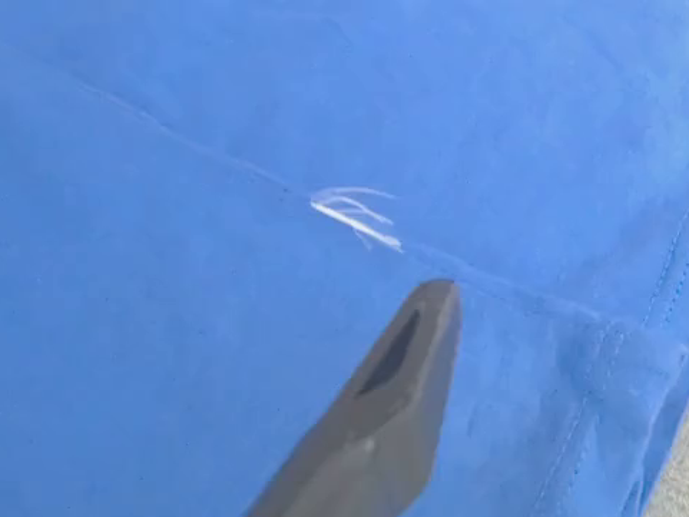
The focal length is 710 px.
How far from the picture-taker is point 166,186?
20.3cm

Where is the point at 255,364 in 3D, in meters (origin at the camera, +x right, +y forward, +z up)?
(-0.019, 0.175, -0.024)

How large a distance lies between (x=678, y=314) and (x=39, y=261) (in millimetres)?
155

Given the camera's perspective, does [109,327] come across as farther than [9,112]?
No

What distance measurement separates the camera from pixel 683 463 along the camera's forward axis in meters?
0.14

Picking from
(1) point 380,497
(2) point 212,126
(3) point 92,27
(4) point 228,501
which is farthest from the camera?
(3) point 92,27

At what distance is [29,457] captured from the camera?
6.94 inches

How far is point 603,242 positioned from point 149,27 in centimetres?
14.9

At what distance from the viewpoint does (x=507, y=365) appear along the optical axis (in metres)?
0.16

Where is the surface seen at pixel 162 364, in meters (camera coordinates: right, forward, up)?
(-0.039, 0.179, -0.024)

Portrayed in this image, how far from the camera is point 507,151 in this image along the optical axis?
7.52 inches

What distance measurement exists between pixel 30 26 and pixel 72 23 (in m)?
0.01

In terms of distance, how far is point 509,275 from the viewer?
17.3 cm

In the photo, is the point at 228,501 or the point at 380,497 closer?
the point at 380,497

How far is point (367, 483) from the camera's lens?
0.08 metres

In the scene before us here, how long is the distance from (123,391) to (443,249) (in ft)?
0.25

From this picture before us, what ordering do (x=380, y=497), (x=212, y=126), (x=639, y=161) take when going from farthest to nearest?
(x=212, y=126)
(x=639, y=161)
(x=380, y=497)

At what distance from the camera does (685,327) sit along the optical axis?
0.16 metres

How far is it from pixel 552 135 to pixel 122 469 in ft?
0.43

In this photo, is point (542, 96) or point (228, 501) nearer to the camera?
point (228, 501)

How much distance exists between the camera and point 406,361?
0.09 metres

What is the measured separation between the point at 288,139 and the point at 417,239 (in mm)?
48

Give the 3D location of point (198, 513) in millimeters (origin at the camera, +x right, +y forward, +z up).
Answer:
(-28, 162, -53)
